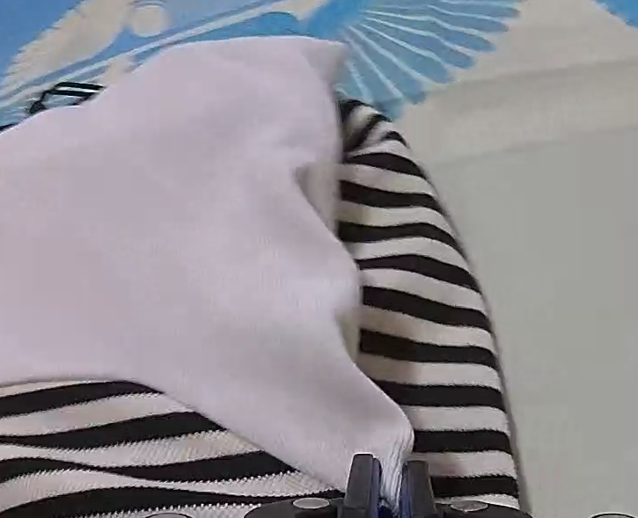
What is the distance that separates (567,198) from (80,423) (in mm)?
203

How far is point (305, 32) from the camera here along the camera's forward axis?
1.294ft

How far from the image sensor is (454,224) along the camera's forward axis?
269 mm

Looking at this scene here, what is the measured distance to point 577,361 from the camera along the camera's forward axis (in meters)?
0.216

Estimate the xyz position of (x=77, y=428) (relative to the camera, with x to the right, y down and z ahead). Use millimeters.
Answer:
(-66, 44, 166)

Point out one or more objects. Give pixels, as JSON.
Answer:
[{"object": "white garment", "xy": [118, 250]}]

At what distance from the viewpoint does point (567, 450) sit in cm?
19.8

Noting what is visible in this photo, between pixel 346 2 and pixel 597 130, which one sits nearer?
pixel 597 130

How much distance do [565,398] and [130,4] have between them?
1.553ft

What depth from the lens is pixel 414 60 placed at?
0.345 metres

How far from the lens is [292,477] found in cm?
14.7

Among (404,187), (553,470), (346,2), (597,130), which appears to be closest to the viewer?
(553,470)

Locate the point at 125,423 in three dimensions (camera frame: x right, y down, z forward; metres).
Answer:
(-0.051, 0.042, 0.164)

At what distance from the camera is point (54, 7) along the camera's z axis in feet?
1.922

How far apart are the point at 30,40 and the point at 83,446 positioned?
520mm

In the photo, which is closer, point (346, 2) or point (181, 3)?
point (346, 2)

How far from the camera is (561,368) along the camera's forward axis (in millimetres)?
217

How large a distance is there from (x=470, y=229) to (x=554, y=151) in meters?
0.055
